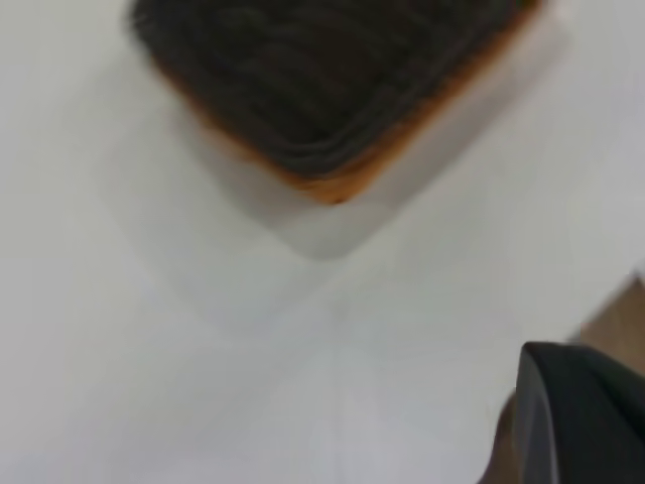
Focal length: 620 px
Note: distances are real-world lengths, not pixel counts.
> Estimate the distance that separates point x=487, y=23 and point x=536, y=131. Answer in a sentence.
The Euclidean distance from point x=487, y=23 to point x=536, y=131 measures 13.5 cm.
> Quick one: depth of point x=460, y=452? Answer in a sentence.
The distance from the camera to point x=460, y=452 is 43.0 cm.
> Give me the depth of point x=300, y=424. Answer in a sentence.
Seen from the camera, point x=300, y=424 lies at a depth of 44.6 cm.
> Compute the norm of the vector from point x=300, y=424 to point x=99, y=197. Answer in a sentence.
distance from point x=300, y=424 to point x=99, y=197 is roughly 25.9 cm
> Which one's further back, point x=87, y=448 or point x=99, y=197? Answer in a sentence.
In terms of distance to the camera, between point x=87, y=448 and point x=99, y=197 the larger belongs to point x=99, y=197.
